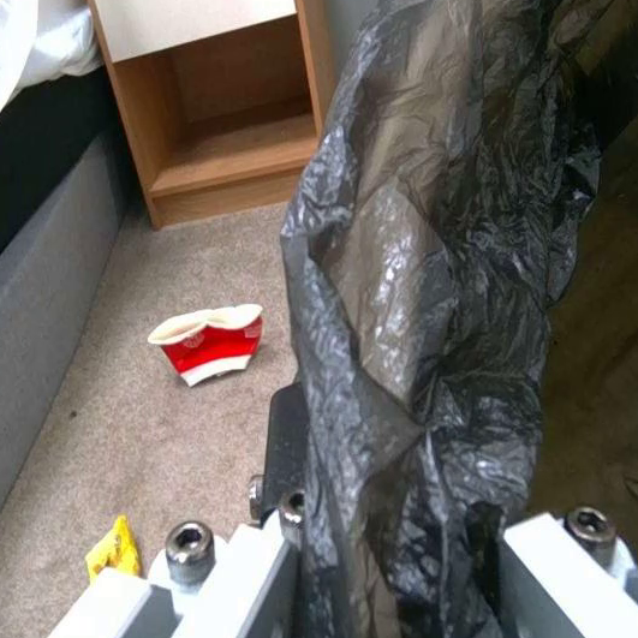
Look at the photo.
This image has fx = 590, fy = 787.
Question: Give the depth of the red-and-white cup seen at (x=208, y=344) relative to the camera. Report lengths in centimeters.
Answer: Around 84.0 centimeters.

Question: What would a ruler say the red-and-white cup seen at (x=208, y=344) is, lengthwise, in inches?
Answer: Around 5.4 inches.

